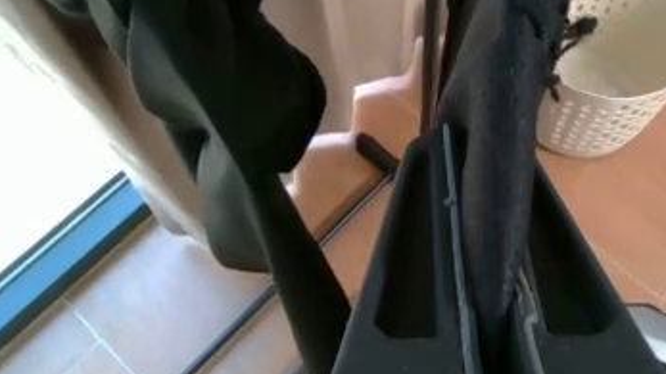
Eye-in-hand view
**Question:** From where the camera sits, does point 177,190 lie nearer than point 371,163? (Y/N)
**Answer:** Y

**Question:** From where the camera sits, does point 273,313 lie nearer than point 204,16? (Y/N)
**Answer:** N

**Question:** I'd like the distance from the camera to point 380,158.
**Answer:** Roughly 148 centimetres from the viewpoint.

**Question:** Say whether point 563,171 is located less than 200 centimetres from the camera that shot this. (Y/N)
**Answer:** Y

